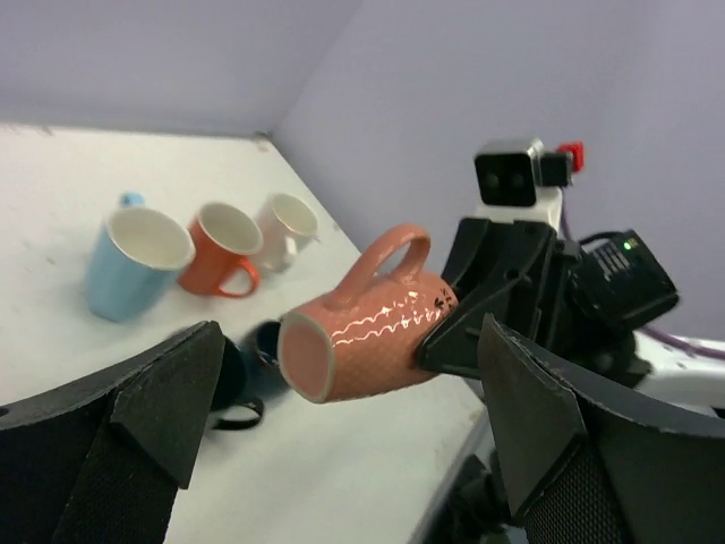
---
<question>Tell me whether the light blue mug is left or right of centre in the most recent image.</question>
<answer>left</answer>
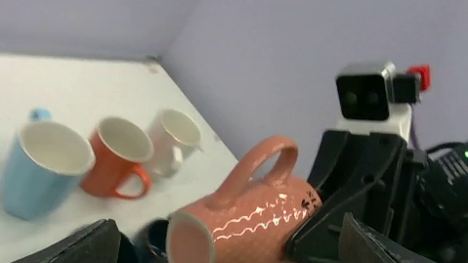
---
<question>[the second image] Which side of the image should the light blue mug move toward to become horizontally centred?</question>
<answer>right</answer>
